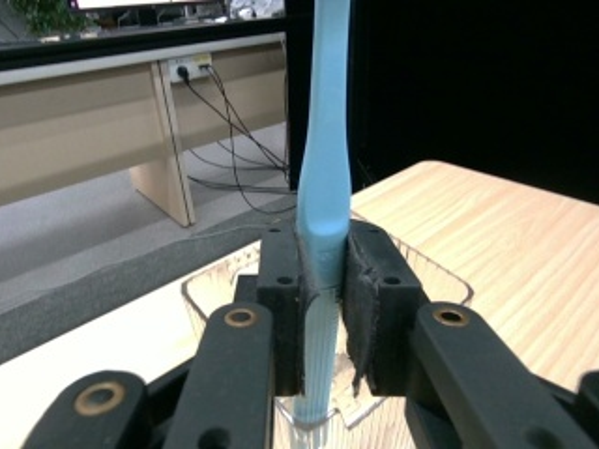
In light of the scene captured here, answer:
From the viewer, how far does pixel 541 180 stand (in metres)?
0.887

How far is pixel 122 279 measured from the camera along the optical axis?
128.9cm

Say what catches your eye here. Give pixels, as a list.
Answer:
- toothbrush [326, 169]

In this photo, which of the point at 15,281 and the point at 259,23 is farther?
the point at 15,281

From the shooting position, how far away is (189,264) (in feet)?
4.437

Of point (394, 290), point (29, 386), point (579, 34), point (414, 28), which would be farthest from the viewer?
point (414, 28)

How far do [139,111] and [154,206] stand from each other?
0.545 metres

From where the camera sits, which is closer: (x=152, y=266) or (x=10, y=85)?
(x=10, y=85)

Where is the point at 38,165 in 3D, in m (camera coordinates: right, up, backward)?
(-0.743, 0.168, -1.121)

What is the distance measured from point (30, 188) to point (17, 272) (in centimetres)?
38.4

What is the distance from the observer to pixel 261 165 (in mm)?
1910

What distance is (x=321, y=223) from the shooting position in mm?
90

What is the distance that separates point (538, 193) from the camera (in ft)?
1.591

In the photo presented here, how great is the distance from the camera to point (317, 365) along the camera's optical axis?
9.9 centimetres

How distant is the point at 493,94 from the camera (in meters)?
0.909

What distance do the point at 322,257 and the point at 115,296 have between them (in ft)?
4.206

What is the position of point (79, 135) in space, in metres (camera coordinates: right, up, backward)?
(-0.645, 0.261, -1.162)

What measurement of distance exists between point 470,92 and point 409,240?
688 mm
